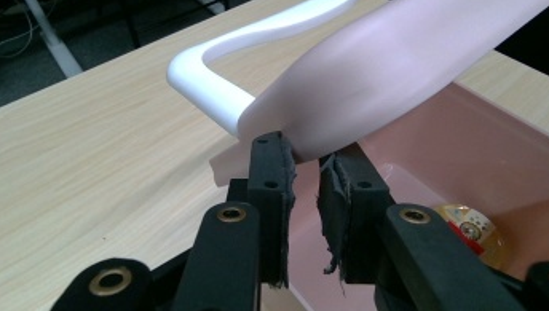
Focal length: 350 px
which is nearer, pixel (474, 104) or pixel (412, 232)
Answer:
Pixel (412, 232)
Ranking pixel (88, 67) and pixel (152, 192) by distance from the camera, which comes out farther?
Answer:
Pixel (88, 67)
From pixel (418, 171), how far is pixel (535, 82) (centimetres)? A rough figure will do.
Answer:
Approx. 27 cm
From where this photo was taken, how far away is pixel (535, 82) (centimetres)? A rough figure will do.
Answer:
Approx. 48 cm
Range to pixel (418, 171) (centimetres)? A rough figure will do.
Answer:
Approx. 36 cm
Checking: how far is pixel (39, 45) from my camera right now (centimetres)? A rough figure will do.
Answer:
Approx. 157 cm
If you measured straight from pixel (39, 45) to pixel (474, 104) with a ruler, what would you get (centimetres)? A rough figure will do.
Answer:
Approx. 186 cm
